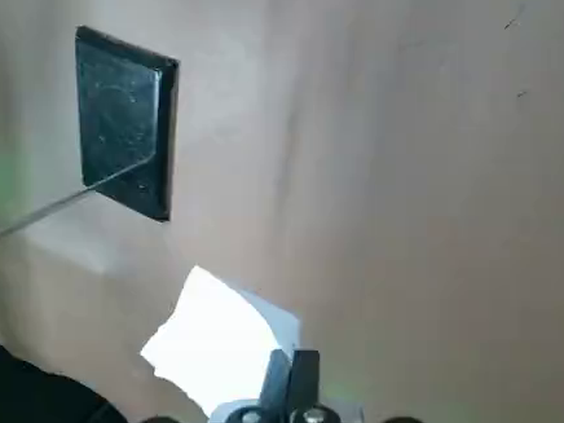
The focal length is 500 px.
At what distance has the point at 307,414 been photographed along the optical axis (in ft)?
0.36

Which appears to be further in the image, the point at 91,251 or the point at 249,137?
the point at 91,251

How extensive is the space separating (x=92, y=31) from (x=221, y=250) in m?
0.29

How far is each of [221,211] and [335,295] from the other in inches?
6.49

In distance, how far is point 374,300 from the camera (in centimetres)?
54.4

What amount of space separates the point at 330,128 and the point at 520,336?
277 millimetres

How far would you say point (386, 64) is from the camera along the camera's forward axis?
426 millimetres

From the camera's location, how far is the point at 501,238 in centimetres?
44.3

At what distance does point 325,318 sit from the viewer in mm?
592

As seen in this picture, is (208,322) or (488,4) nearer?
(208,322)

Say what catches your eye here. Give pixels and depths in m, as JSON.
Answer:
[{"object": "paper", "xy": [219, 334], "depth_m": 0.177}]

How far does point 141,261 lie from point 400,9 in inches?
19.18

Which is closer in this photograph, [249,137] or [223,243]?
[249,137]

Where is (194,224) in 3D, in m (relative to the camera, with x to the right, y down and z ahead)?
(-0.106, 0.016, 0.628)

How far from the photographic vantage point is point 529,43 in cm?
36.5

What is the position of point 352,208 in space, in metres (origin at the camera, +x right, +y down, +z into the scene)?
(0.072, -0.003, 0.507)

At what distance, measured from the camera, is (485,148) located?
41.5cm

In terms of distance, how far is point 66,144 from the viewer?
679mm
